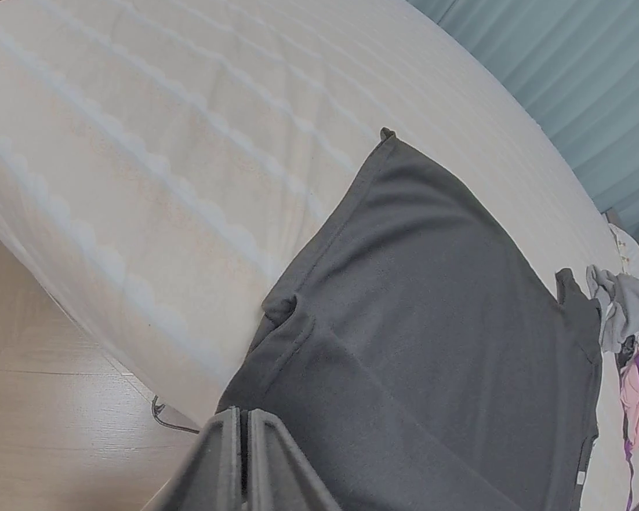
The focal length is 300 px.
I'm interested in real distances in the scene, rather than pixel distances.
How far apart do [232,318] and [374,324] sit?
0.111 metres

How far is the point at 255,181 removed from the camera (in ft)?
0.788

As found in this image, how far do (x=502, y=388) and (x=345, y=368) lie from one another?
0.222m

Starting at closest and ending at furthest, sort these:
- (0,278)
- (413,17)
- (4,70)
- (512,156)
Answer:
(4,70) < (0,278) < (512,156) < (413,17)

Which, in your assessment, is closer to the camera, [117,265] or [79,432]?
[117,265]

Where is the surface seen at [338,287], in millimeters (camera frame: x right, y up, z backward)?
(15, -24, -231)

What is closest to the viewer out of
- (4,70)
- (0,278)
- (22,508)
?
(4,70)

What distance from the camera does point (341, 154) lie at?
0.310 metres

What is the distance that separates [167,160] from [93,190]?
62 millimetres

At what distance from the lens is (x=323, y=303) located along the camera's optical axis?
21.9 centimetres

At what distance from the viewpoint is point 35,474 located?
0.298 m

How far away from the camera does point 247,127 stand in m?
0.262

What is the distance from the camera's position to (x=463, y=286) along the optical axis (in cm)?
31.6

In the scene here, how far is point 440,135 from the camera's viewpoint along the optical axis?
1.489 feet

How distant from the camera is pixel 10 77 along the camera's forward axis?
0.159m

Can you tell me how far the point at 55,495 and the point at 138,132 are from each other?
62.4 cm

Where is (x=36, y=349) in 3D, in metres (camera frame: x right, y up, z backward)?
(-0.522, -0.181, -0.391)

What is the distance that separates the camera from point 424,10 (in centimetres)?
123.7

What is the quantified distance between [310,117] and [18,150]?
0.919ft

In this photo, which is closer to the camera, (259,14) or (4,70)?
(4,70)

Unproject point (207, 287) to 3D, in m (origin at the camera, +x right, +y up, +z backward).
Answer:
(-0.073, -0.021, -0.189)

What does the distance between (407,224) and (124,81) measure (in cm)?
30.5

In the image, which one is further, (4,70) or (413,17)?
(413,17)
